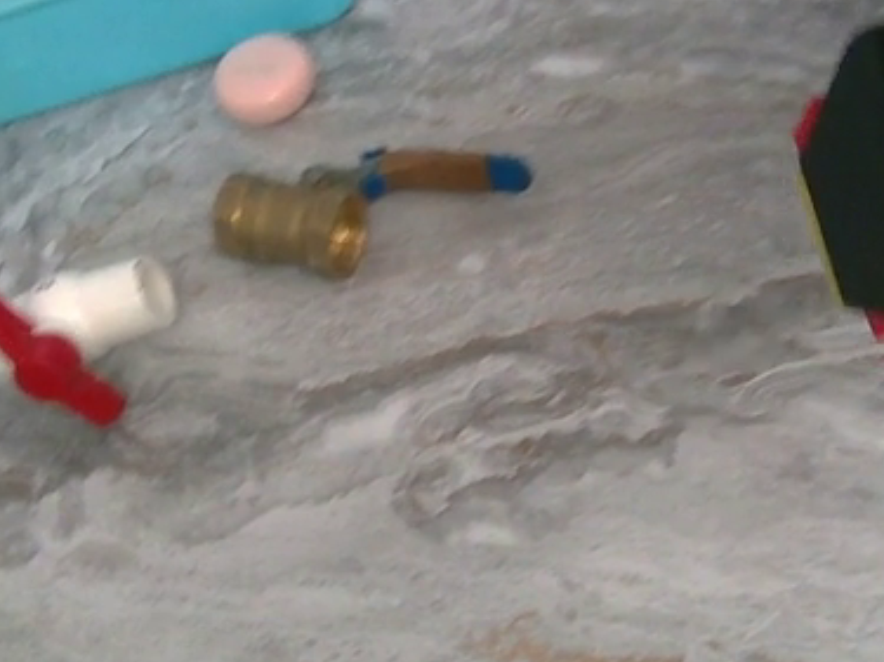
Q: If the red handle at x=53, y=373 were pushed directly toward the centre of the photo, which way would it move in the image, left or right?
A. right B. left
A: A
Q: If the camera pans left, will the red handle drift toward the middle of the frame?
A. no B. yes
A: B
Q: Does a band rising from the image's bottom edge touch the red handle before it touches the brass fitting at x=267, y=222?
A. yes B. no
A: A
Q: Is the brass fitting's pixel x-coordinate greater than half the image width?
A. yes B. no
A: B
